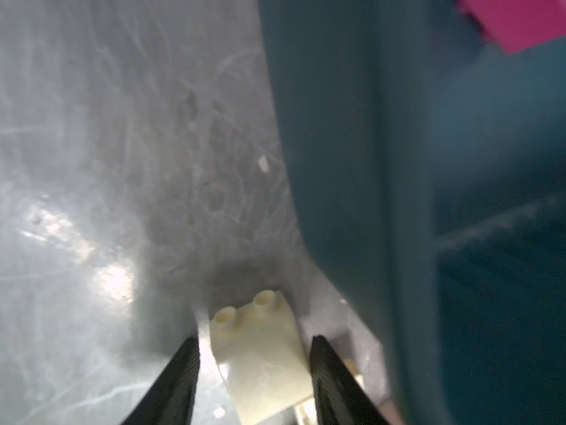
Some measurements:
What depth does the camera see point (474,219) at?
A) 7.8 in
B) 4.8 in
B

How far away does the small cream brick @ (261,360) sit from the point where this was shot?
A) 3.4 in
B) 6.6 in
A

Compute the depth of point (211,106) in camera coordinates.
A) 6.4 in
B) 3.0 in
B

